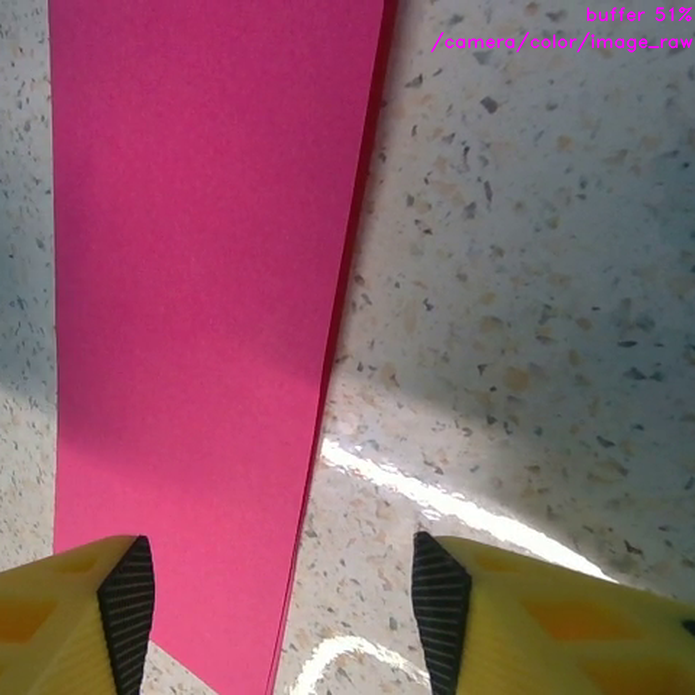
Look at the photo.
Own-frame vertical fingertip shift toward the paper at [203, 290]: up
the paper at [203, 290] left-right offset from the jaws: left 1.9 cm
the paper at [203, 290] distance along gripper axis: 6.3 cm
